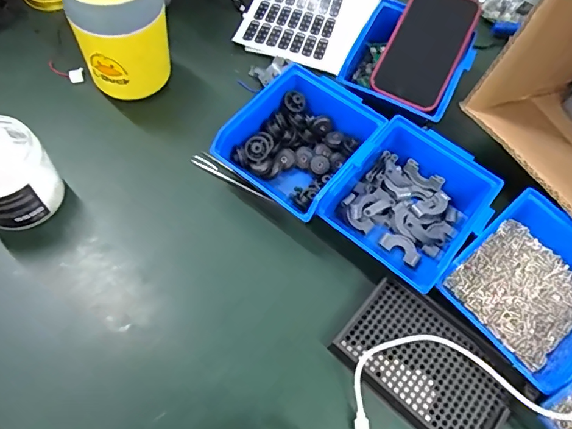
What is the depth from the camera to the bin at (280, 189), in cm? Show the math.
Edges: (337, 84), (257, 188)
Real span parallel to the image plane ≈ 13.2 cm
Apparent span = √((337 − 257)² + (188 − 84)²) = 131 px
Focal length ≈ 460 px
Depth = focal length × real span ÷ apparent span = 460 × 13.2 ÷ 131 = 46.4 cm
